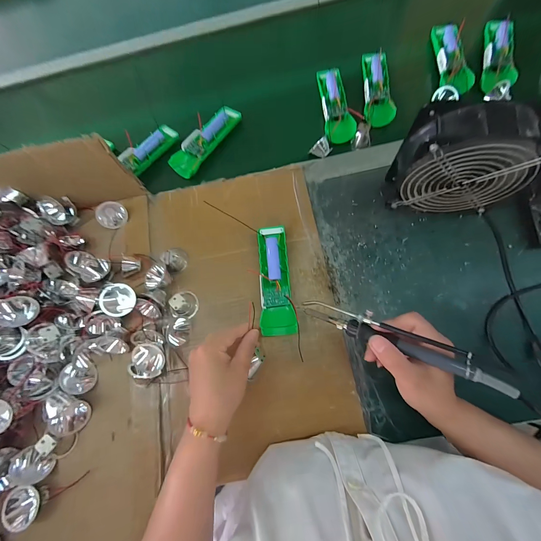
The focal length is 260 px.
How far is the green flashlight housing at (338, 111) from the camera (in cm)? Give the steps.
Edge pixels: (331, 69), (343, 143)
True size across the line of sight ≈ 13.2 cm
Size in the image = √((343 − 331)² + (143 − 69)²) = 75 px
Distance = focal length × true size / size in the image = 260 × 13.2 / 75 = 45.8 cm
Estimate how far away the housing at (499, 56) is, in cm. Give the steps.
Edge pixels: (493, 20), (500, 85)
True size across the line of sight ≈ 10.7 cm
Size in the image = √((500 − 493)² + (85 − 20)²) = 65 px
Distance = focal length × true size / size in the image = 260 × 10.7 / 65 = 42.8 cm
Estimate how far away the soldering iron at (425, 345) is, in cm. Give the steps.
Edge pixels: (304, 310), (516, 387)
True size across the line of sight ≈ 22.8 cm
Size in the image = √((516 − 304)² + (387 − 310)²) = 226 px
Distance = focal length × true size / size in the image = 260 × 22.8 / 226 = 26.2 cm
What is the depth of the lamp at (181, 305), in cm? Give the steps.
Edge pixels: (168, 304), (199, 304)
True size across the line of sight ≈ 4.5 cm
Size in the image = 199 − 168 = 31 px
Distance = focal length × true size / size in the image = 260 × 4.5 / 31 = 37.7 cm
